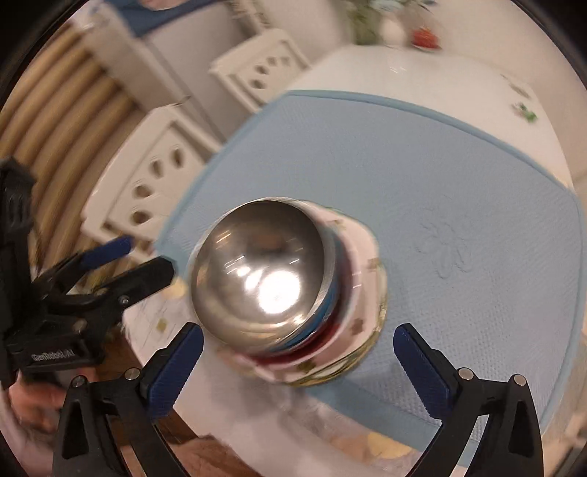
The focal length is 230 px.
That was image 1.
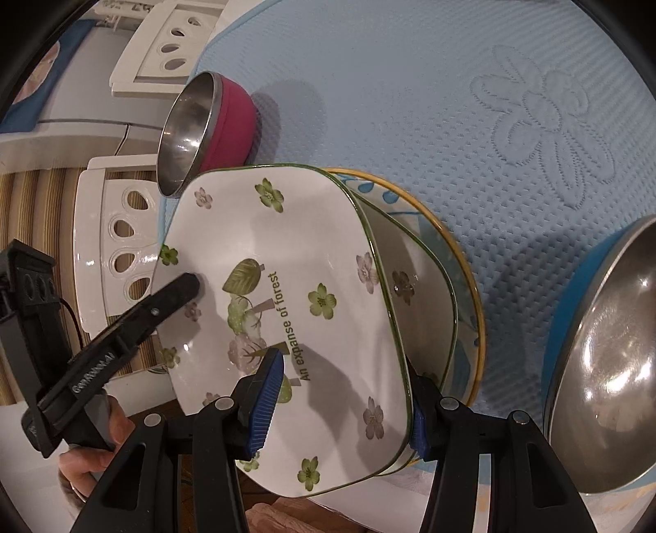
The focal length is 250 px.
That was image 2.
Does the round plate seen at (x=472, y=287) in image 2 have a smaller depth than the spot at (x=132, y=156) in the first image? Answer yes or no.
yes
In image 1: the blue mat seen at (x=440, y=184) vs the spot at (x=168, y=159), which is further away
the spot at (x=168, y=159)
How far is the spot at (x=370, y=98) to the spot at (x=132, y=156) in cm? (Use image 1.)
about 50.9 cm
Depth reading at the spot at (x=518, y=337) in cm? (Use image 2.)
about 9.9 cm
